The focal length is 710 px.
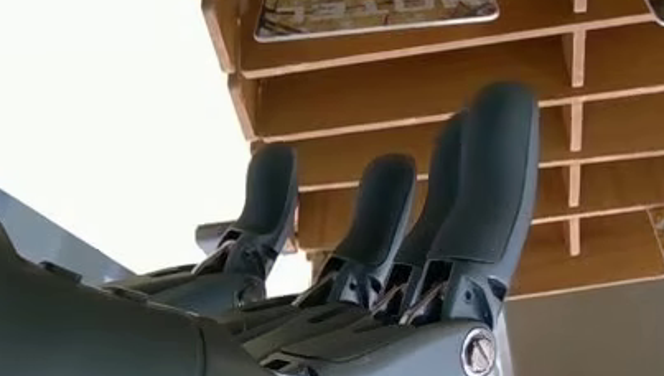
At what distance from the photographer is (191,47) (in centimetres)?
34.0

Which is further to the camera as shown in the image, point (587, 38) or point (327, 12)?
point (587, 38)

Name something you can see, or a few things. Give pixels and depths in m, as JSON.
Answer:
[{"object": "wooden slotted organizer", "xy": [587, 22], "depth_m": 0.183}]

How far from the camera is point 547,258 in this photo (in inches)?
10.01

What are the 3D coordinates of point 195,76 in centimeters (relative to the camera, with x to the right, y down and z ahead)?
(-6.6, -5.5, 36.2)

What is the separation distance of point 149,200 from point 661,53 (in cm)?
35.6

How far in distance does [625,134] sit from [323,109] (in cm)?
9.5

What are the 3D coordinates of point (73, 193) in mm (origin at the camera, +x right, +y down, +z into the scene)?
(-156, 3, 458)

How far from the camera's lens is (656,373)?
362 mm

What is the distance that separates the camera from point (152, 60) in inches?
13.63

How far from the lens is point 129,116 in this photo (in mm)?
387

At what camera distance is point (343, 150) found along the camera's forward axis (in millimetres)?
229

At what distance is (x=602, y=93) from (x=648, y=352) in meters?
0.228

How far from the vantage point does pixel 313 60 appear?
0.196 m

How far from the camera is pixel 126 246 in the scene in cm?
54.4

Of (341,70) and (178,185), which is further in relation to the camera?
(178,185)

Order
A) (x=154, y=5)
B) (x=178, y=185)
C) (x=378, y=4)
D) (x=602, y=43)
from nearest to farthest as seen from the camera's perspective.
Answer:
(x=378, y=4) → (x=602, y=43) → (x=154, y=5) → (x=178, y=185)

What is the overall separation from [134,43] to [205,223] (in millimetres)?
210
